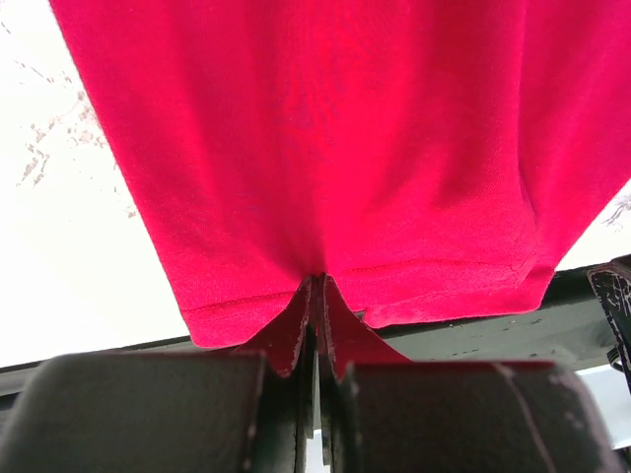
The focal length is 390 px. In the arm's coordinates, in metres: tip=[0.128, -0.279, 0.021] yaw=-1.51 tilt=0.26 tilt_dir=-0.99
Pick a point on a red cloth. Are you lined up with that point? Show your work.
Red cloth: at (421, 152)
Spot straight below the gripper: (313, 274)
Offset right in the image ≈ 0.038 m
Offset up in the image ≈ 0.048 m
Image right, in the arm's axes = (cos(yaw), sin(yaw)) = (cos(-1.51), sin(-1.51)) = (0.061, -0.998)
Image up, in the arm's axes = (-sin(yaw), cos(yaw)) = (0.998, 0.061)
Move = offset right × image right + offset up × image up = 0.038 × (0.061, -0.998) + 0.048 × (0.998, 0.061) = (0.050, -0.035) m
Goal = tip + move = (0.128, -0.279) + (0.050, -0.035) = (0.178, -0.314) m
Distance to move = √(0.050² + (-0.035)²) = 0.061 m
Lined up (within 0.02 m)? 0.061 ≥ 0.02, so no
